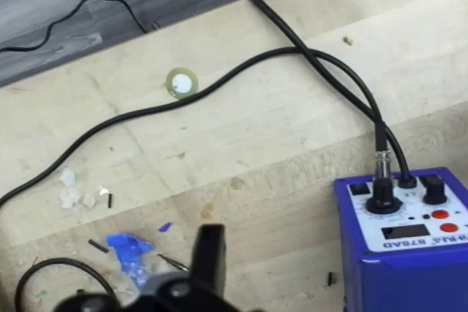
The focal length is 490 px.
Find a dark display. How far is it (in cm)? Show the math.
Location: (408, 230)
Endpoints: (383, 233), (427, 229)
Span in the image = √((427 − 383)² + (233 − 229)²) = 44 px
Physical span ≈ 3.1 cm
Distance = focal length × physical span ÷ span in the image = 490 × 3.1 ÷ 44 = 34.5 cm
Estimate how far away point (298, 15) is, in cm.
39.1
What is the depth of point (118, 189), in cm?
45.3
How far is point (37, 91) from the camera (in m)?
0.42
